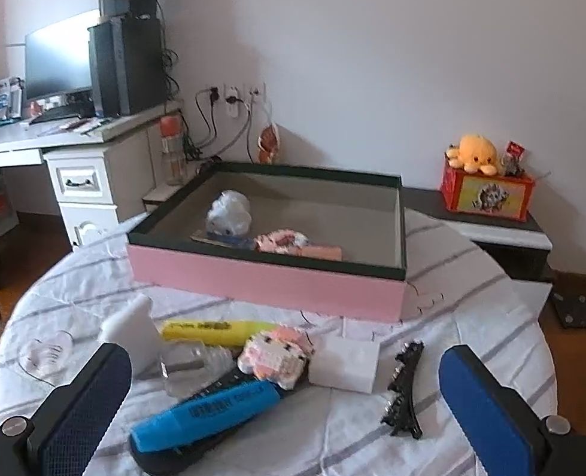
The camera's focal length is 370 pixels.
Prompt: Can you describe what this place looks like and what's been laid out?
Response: It's an indoor room with a plain light wall and a table covered in a pale, marbled or creased surface. A large open box with a pink side and dark rim sits on the table, with a handful of small items in front of it, including something blue, something yellow and a white block-like object. Behind it are white furniture with a monitor and a dark tower-shaped object, and an orange plush toy on a red box to the right.

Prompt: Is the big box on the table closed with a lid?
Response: No, its top is open and you can see things inside.

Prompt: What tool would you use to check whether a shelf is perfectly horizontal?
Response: A spirit level

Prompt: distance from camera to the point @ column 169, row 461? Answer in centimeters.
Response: The camera is 18.8 centimeters from the point @ column 169, row 461.

